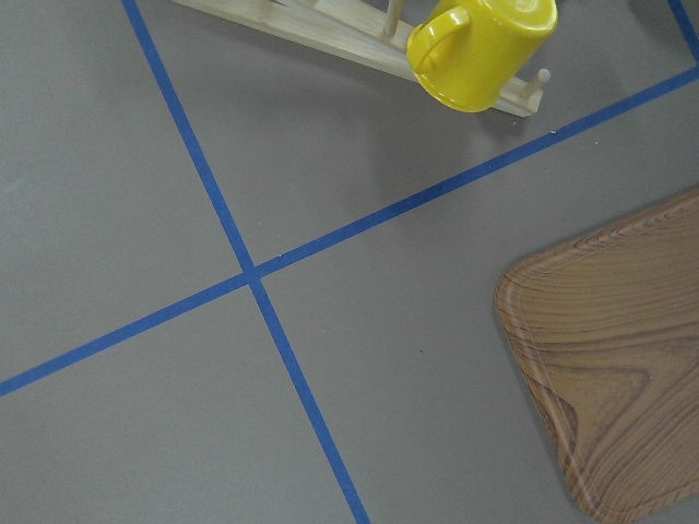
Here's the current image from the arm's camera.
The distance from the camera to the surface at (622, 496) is 384 mm.
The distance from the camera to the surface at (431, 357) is 398 mm.
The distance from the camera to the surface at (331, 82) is 401 mm.
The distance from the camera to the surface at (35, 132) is 398 mm.
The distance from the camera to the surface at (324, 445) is 395 mm.
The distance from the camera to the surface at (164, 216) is 398 mm.
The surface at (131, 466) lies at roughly 394 mm from the camera.
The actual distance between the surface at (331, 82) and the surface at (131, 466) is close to 339 mm.
